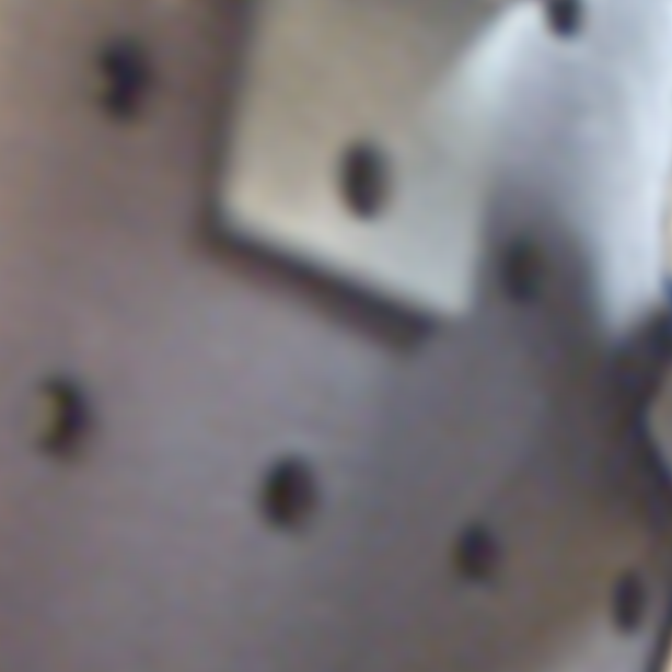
Q1. From where this photo was taken, how far away is the surface at (86, 225)?
A1. 111 mm

Q2. depth from camera for the surface at (457, 191)
A2. 128 mm

Q3. Compute the depth of the surface at (596, 446) in camera coordinates.
A3. 144 mm

Q4. How far away does the surface at (515, 237) sit from the point where this was shot?
A4. 137 mm

